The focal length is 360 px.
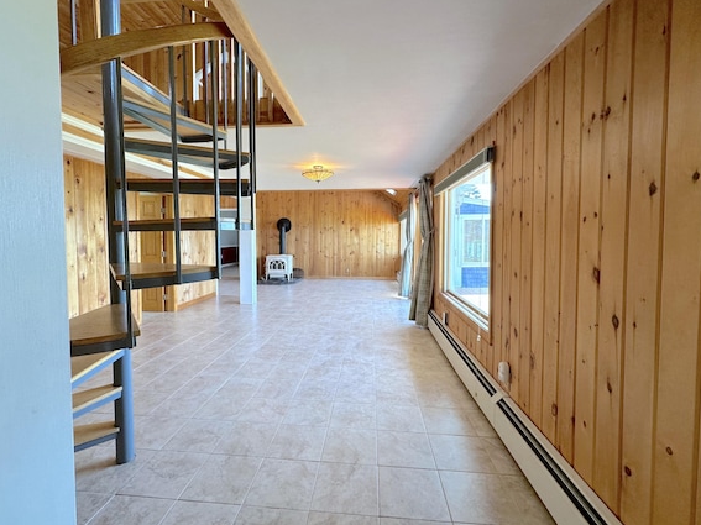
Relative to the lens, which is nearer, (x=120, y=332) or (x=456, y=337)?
(x=120, y=332)

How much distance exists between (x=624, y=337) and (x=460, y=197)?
3051mm

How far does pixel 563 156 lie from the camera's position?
1.60m

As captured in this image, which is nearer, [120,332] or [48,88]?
[48,88]

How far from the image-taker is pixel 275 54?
1.59 m

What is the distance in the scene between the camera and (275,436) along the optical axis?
7.37 feet

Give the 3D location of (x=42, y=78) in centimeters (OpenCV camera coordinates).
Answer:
(-50, -30, 56)

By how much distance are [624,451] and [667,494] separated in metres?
0.17

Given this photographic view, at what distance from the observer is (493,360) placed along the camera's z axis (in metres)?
2.56

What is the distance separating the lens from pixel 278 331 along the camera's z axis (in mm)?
4702

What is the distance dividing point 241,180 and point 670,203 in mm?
1803

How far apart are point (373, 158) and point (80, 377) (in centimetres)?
321

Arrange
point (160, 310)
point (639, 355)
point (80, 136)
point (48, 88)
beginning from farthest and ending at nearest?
point (160, 310)
point (80, 136)
point (639, 355)
point (48, 88)

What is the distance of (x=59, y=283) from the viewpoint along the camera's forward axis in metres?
0.62

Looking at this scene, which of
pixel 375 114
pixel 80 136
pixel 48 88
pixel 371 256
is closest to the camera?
pixel 48 88

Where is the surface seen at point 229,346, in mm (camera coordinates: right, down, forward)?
(-1377, 949, 4070)

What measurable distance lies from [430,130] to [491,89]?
826mm

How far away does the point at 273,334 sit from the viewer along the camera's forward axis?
4.58m

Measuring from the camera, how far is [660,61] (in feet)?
3.46

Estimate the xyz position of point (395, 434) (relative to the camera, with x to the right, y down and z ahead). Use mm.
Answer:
(277, 1072, 2292)

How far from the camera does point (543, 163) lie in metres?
1.79

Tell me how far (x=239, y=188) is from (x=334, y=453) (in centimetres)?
158

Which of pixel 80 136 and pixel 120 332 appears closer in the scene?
pixel 120 332
